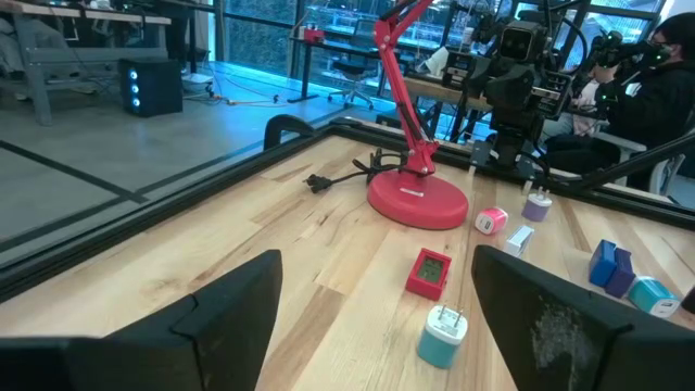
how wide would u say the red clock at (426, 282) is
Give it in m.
0.034 metres
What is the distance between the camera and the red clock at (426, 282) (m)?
0.343 metres
